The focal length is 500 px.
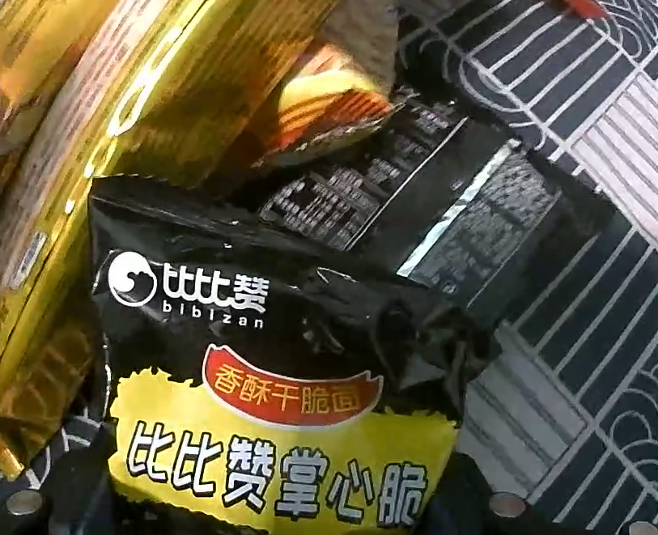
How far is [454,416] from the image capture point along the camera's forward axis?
0.086 meters

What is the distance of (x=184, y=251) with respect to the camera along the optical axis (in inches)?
3.38

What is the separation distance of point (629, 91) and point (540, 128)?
0.191ft

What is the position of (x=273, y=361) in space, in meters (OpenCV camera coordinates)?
(-0.009, 0.016, 0.084)

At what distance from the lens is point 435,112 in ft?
0.477

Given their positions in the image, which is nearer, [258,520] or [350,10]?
[258,520]

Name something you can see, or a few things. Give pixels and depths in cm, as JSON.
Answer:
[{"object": "black snack packet", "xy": [279, 408], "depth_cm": 8.3}]

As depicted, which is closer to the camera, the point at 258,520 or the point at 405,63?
the point at 258,520

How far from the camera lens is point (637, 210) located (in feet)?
0.556

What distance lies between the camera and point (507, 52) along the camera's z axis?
0.615 feet

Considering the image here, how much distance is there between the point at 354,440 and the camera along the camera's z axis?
0.272ft

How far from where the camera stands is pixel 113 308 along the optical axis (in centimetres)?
8.4

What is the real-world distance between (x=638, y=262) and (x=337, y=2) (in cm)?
14.1

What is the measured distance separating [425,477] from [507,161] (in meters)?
0.093

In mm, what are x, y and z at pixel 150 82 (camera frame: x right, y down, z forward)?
(-35, -38, 91)

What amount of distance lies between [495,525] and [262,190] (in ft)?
0.345

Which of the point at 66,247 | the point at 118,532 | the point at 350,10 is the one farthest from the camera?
the point at 350,10

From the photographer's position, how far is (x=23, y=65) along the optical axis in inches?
3.67
